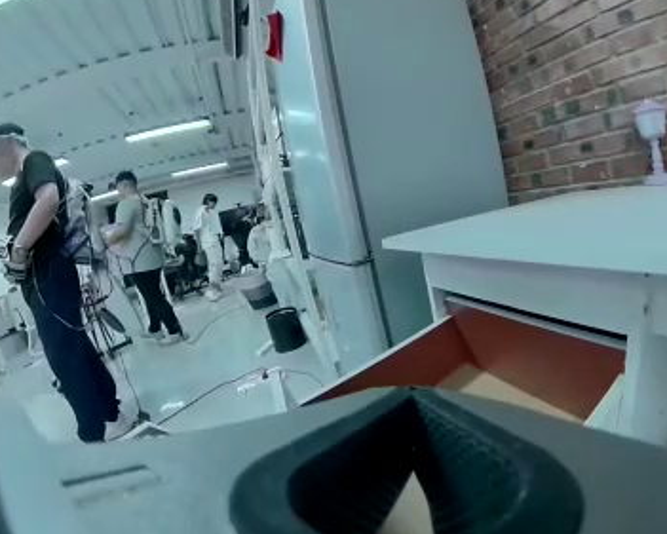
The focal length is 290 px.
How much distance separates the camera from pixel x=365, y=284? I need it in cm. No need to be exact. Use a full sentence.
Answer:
The camera is separated from pixel x=365, y=284 by 66cm.
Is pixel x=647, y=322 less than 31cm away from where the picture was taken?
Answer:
yes
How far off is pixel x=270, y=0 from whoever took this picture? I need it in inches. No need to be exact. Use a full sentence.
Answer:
Looking through the camera, pixel x=270, y=0 is about 41in away.
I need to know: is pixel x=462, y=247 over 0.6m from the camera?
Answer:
no
